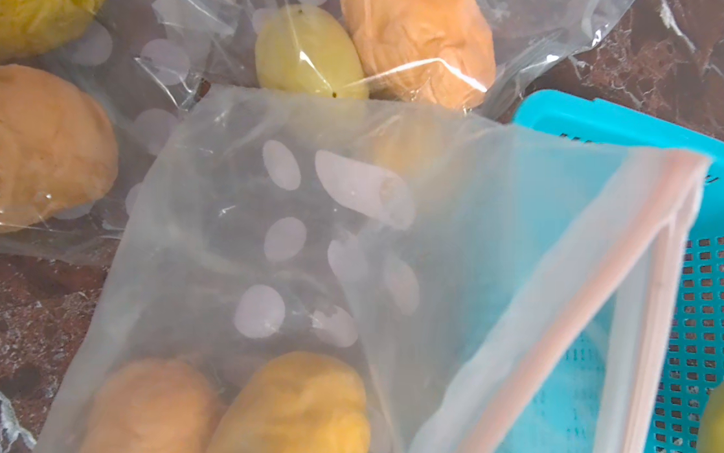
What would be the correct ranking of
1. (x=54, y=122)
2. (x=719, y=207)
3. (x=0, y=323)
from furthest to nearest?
(x=719, y=207) > (x=0, y=323) > (x=54, y=122)

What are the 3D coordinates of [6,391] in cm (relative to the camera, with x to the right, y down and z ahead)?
(-16.8, 7.6, 22.6)

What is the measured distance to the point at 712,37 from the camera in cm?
48.9

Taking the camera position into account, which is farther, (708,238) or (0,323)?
(708,238)

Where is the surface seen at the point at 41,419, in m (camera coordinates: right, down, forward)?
(-0.156, 0.090, 0.228)

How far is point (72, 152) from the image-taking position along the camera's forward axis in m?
0.209

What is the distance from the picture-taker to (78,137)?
211 millimetres

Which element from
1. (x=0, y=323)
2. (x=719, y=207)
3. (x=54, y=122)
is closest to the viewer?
(x=54, y=122)

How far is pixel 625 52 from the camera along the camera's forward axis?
1.405 feet

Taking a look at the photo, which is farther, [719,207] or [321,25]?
[719,207]

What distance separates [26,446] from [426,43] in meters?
0.265

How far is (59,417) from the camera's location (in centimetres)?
21.9

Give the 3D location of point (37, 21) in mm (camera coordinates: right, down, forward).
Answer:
(-142, -84, 225)

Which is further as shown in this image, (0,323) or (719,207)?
(719,207)

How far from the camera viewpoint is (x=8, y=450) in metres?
0.221

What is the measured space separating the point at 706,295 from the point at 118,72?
1.487ft

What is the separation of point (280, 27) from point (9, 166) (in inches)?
5.07

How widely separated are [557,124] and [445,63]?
0.079m

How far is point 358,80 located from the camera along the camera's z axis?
0.227 meters

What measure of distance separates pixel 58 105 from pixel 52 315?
9.7cm

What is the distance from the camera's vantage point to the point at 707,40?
0.484m

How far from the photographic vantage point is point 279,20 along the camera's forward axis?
0.782 feet

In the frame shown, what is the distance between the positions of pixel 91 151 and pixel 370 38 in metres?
0.136
